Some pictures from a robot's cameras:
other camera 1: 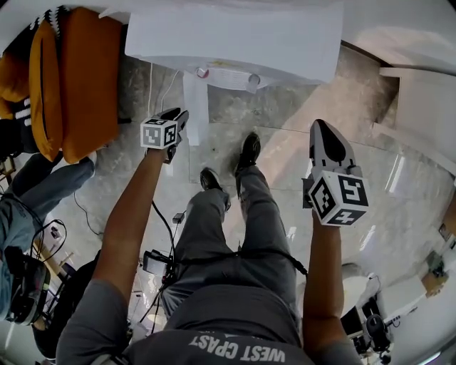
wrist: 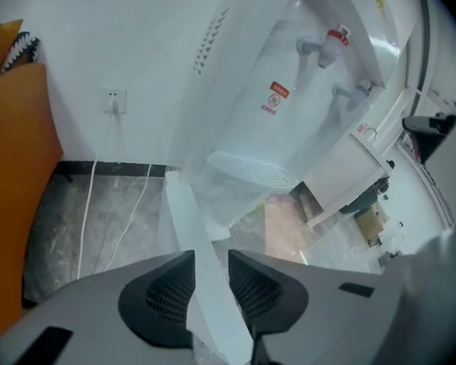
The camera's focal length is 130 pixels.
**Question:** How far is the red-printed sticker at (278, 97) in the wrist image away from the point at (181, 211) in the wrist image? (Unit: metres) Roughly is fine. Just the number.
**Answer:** 0.23

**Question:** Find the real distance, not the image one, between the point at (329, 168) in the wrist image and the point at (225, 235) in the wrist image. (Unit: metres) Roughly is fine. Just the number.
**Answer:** 1.00

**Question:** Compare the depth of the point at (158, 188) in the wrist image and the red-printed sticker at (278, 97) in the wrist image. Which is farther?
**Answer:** point at (158, 188) in the wrist image

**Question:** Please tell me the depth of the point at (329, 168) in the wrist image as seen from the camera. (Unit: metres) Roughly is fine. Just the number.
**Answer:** 0.93

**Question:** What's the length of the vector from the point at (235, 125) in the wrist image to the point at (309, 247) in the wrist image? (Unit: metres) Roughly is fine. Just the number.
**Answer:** 1.11

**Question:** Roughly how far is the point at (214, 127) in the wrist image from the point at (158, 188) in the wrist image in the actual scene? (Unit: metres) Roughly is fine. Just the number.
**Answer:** 0.57

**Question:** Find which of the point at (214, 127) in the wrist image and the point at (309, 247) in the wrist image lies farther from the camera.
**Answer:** point at (309, 247) in the wrist image

